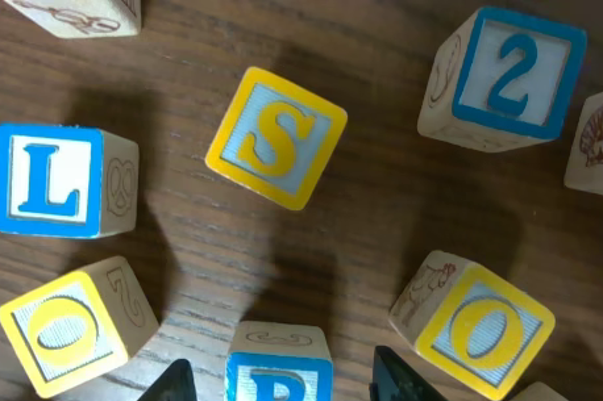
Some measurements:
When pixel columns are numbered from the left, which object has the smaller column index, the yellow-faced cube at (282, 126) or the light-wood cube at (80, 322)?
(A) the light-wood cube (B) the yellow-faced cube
A
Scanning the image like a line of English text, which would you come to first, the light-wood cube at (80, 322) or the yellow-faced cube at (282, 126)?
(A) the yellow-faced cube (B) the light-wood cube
B
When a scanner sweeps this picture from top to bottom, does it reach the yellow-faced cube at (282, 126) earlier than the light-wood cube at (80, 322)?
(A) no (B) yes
B
